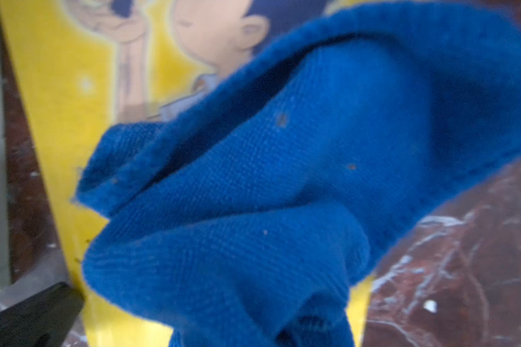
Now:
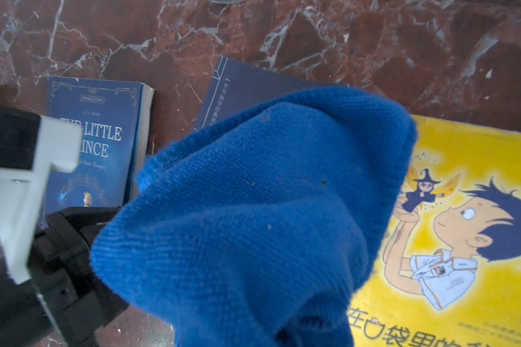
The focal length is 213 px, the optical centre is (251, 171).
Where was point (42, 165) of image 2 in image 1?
out of view
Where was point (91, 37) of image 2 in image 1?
out of view
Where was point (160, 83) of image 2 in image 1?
out of view
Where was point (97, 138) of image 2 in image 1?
out of view
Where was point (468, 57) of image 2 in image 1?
out of view
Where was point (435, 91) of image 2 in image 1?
out of view
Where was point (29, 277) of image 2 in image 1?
out of view
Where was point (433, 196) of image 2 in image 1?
out of view
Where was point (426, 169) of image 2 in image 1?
out of view
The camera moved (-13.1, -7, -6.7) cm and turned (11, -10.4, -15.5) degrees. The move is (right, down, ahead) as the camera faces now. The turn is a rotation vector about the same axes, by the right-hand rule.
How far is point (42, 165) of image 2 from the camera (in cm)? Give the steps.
In image 1: out of view, so can't triangulate
Estimated depth ≈ 12.4 cm
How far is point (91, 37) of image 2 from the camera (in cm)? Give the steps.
In image 1: out of view, so can't triangulate
Estimated depth ≈ 25.2 cm
